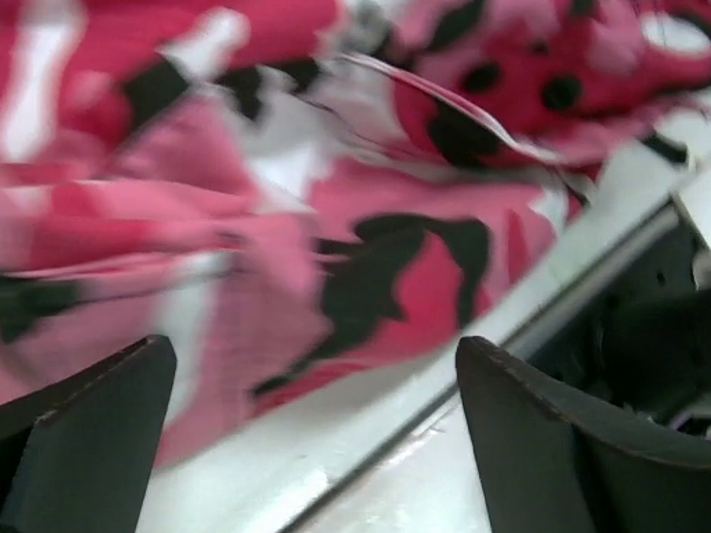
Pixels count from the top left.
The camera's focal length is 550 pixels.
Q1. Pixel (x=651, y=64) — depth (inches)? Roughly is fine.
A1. 10

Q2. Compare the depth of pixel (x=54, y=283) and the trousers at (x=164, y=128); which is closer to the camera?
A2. pixel (x=54, y=283)

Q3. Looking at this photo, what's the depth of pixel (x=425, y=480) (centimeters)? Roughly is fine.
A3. 25

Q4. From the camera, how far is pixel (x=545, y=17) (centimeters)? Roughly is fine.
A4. 24

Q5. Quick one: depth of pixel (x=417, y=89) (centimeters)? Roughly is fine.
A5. 23

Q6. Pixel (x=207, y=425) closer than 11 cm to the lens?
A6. No.

